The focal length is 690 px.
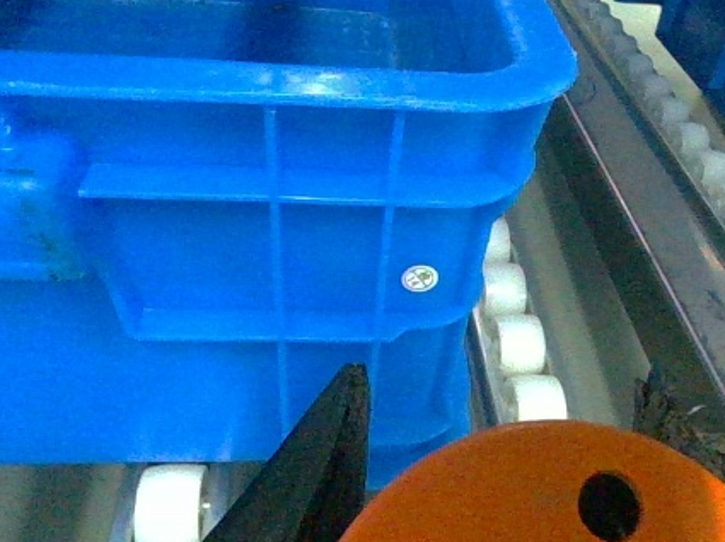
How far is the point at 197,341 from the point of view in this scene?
0.632 feet

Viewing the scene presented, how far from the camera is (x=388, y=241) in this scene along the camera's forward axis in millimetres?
164

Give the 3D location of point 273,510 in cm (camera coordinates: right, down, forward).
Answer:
(-0.9, 2.4, 7.2)

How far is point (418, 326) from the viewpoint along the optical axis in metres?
0.188

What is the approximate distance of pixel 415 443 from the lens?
23.0 cm

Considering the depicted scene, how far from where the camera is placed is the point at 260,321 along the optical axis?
0.186m

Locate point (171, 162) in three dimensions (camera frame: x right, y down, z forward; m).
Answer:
(-0.041, -0.023, 0.151)

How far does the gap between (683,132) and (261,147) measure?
419 mm

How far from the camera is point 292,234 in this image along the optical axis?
0.164 meters

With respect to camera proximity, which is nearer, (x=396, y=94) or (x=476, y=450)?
(x=476, y=450)

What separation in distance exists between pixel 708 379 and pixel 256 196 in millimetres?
224

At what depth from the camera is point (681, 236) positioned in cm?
34.4

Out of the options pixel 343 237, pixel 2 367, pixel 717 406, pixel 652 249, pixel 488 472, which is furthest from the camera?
pixel 652 249

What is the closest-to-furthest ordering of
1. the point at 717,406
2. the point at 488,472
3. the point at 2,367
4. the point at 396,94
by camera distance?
1. the point at 488,472
2. the point at 396,94
3. the point at 2,367
4. the point at 717,406

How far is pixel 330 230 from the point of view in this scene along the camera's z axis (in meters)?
0.164

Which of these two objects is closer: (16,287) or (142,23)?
(16,287)

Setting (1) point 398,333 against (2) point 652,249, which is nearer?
(1) point 398,333

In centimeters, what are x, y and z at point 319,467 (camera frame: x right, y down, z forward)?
(-0.4, 2.1, 7.6)

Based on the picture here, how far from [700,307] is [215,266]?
237 mm

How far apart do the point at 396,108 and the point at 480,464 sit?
87 millimetres

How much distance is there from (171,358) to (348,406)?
0.122 m

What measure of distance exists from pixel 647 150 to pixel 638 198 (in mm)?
56

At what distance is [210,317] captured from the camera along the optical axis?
0.185 meters
